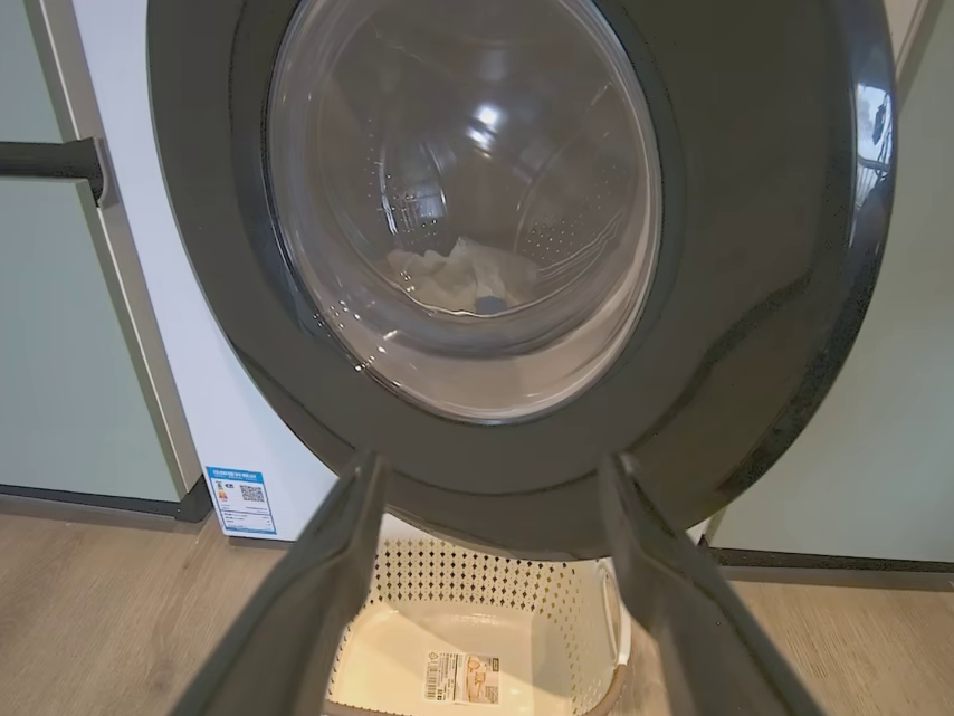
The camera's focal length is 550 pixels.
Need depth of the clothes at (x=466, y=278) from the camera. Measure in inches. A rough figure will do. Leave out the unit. 20
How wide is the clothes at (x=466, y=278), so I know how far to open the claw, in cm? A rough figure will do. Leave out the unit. 7
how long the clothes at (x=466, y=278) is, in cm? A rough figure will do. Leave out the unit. 13
